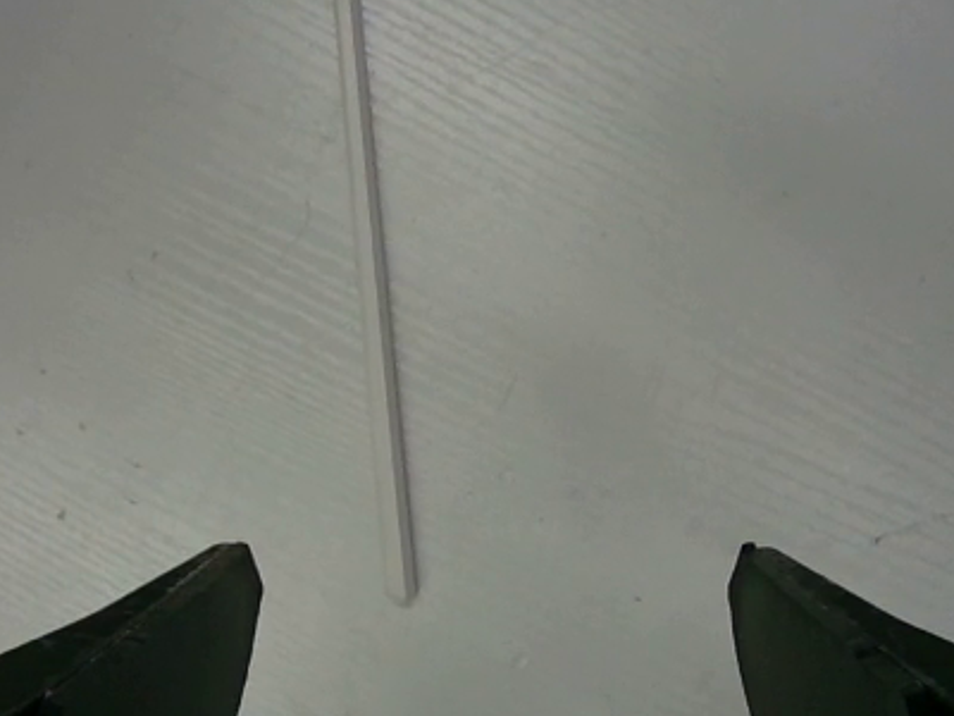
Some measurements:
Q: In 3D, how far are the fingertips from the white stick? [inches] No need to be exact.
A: ~4 inches
